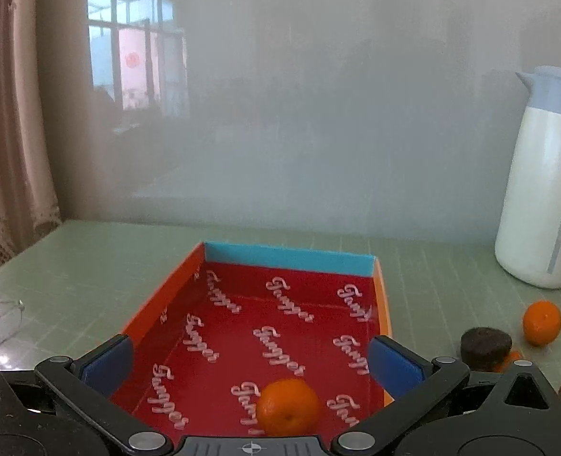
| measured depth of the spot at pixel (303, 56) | 45.4 cm |
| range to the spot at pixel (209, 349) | 28.0 cm |
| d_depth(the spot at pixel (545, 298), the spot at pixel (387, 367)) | 22.2 cm |
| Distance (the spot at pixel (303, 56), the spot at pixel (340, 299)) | 32.7 cm |
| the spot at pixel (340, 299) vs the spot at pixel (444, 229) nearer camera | the spot at pixel (340, 299) |
